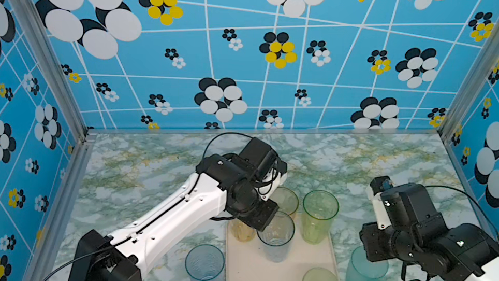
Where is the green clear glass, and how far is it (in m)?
(329, 206), 0.907 m
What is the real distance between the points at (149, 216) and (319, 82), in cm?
78.2
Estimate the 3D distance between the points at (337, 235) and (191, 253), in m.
0.402
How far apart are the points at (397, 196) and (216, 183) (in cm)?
27.7
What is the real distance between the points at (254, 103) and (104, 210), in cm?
54.6
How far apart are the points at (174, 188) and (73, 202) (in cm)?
28.2
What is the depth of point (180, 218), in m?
0.529
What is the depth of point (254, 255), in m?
0.953
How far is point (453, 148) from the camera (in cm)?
124.1
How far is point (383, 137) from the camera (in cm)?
121.8
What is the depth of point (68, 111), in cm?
119.2
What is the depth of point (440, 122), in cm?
124.4
